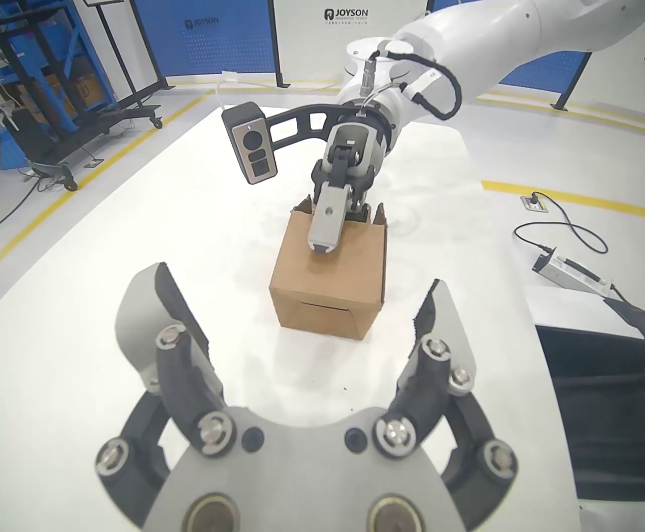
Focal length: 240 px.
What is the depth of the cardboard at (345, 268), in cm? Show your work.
True size ≈ 8.3 cm
Opposite edges: (276, 262), (385, 273)
Size in the image = √((385 - 276)² + (273 - 262)²) = 110 px
Distance from the camera = focal length × true size / size in the image = 240 × 8.3 / 110 = 18.1 cm
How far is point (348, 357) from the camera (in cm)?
21.8
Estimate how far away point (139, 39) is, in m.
2.449
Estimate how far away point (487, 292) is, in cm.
26.4
